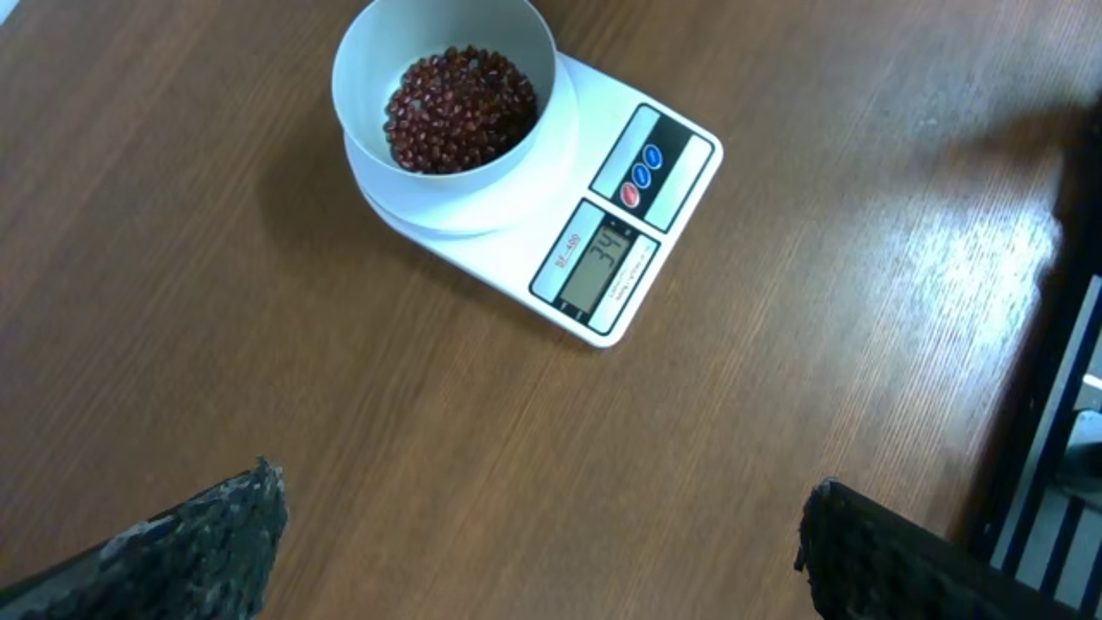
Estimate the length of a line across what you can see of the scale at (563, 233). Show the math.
Real size ≈ 15.4 cm
Edges: (465, 269), (584, 64)
Size in the image = √((584 − 465)² + (269 − 64)²) = 237 px
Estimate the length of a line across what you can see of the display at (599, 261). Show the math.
Real size ≈ 5.1 cm
Edges: (574, 305), (615, 234)
Size in the image = √((615 − 574)² + (305 − 234)²) = 82 px
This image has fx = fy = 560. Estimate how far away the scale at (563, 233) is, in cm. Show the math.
Depth = focal length × real size / size in the image = 560 × 15.4 / 237 = 36.4 cm
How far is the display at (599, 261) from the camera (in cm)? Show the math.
Depth = focal length × real size / size in the image = 560 × 5.1 / 82 = 34.8 cm
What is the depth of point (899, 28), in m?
0.378
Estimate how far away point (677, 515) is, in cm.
32.4
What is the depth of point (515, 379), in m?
0.345
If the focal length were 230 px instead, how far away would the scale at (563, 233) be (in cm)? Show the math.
Depth = focal length × real size / size in the image = 230 × 15.4 / 237 = 14.9 cm
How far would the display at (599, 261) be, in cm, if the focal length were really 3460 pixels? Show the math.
Depth = focal length × real size / size in the image = 3460 × 5.1 / 82 = 215.2 cm
